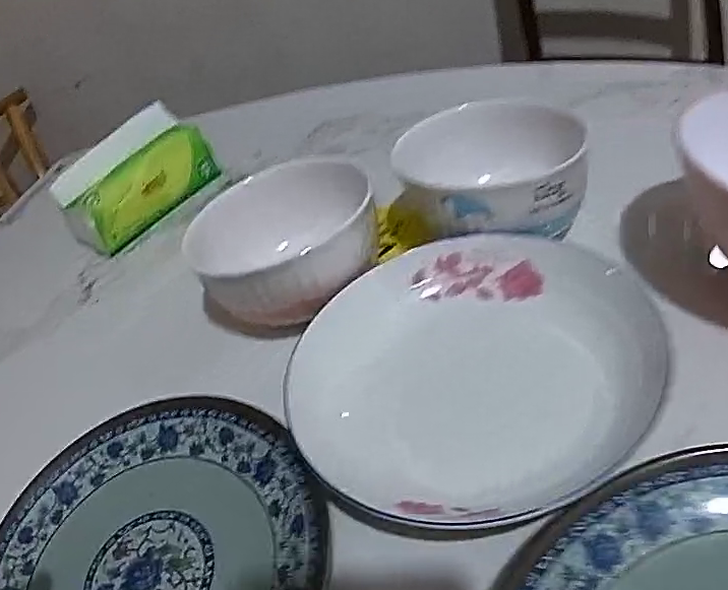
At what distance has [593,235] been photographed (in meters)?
0.359

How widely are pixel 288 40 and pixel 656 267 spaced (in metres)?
1.084

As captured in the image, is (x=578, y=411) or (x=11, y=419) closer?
(x=578, y=411)

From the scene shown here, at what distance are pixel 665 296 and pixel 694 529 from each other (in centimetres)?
14.4

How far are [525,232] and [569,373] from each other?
0.283 ft

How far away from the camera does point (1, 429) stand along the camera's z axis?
38.7 centimetres

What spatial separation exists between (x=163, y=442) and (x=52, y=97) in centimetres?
144.8

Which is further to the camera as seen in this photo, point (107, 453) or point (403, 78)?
point (403, 78)

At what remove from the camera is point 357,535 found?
9.65 inches

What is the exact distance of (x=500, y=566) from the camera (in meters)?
0.218

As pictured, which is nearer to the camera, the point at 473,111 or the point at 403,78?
the point at 473,111

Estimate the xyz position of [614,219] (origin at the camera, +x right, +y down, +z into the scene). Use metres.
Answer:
(0.153, -0.053, 0.366)

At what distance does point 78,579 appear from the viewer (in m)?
0.259

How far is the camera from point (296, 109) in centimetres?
66.8

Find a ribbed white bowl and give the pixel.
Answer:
[280, 242]

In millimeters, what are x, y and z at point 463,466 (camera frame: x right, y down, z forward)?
(42, 71, 254)

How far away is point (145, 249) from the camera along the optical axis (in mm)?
515

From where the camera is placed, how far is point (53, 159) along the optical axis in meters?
1.556

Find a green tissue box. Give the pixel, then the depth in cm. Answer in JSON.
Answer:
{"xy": [142, 181], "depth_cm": 52.5}
